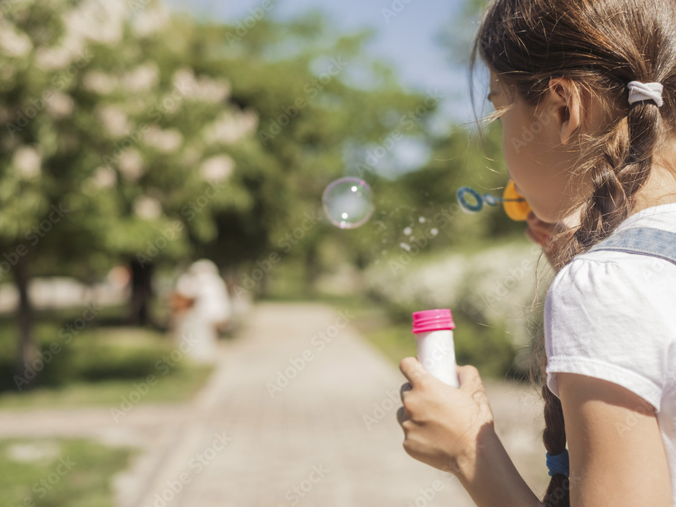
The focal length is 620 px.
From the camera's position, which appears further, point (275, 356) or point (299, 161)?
point (299, 161)

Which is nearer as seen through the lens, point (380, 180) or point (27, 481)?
point (380, 180)

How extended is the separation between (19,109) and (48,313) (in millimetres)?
20226

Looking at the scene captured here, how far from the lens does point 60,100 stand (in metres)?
6.87

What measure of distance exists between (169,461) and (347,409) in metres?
2.68

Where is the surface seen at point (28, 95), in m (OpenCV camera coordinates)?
(-3.31, -1.69, 6.73)

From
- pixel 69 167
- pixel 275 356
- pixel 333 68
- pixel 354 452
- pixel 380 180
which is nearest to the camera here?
pixel 380 180

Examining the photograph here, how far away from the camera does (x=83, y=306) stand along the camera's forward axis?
89.6 feet

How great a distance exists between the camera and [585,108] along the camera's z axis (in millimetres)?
1055

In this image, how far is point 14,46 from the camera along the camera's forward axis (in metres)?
6.58

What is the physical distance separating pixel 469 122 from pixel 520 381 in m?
0.59

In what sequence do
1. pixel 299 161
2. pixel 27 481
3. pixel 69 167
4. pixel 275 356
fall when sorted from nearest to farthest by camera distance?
1. pixel 27 481
2. pixel 69 167
3. pixel 275 356
4. pixel 299 161

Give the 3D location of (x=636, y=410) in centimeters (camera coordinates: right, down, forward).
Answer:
(41, 21, 85)

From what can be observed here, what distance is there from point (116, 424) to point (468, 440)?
6370 millimetres

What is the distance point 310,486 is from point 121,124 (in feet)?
15.3

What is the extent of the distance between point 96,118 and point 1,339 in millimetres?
9728

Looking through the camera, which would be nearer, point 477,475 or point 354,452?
point 477,475

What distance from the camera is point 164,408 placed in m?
7.53

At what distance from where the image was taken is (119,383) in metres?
8.94

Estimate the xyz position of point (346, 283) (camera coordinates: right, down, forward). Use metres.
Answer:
(0.61, 2.20, 45.06)

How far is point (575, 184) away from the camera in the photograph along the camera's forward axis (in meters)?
1.10

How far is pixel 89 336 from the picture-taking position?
1505 cm

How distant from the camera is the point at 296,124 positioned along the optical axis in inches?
602
